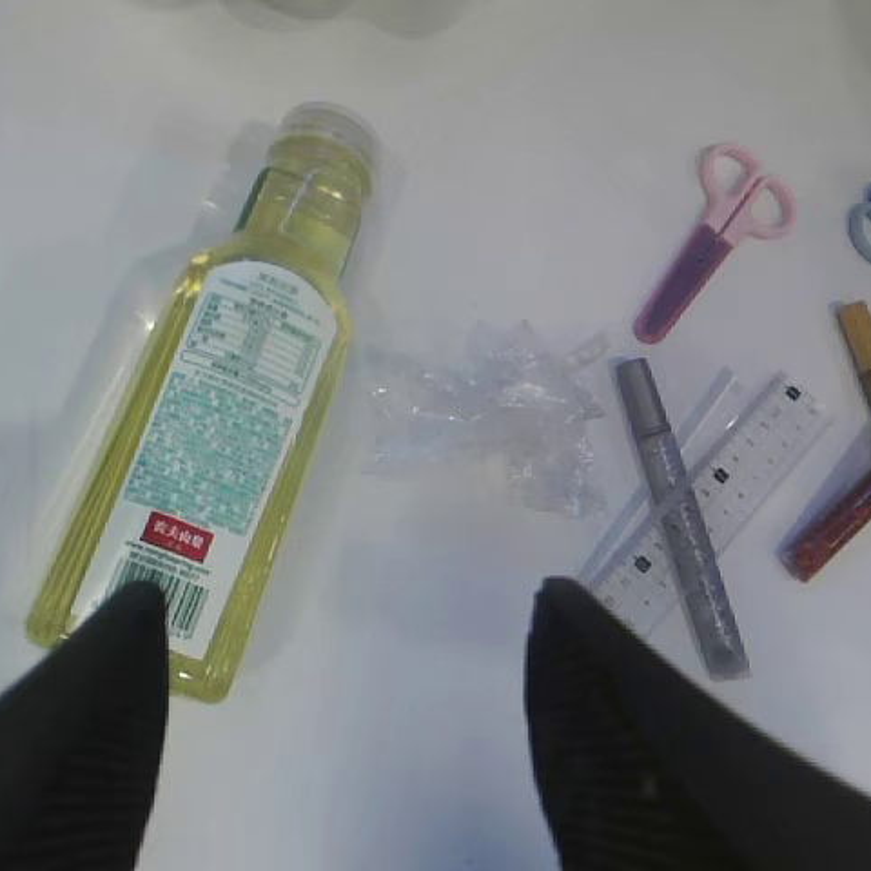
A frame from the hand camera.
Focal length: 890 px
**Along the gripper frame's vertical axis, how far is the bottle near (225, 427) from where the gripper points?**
down 2.2 centimetres

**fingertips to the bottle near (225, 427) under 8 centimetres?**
no

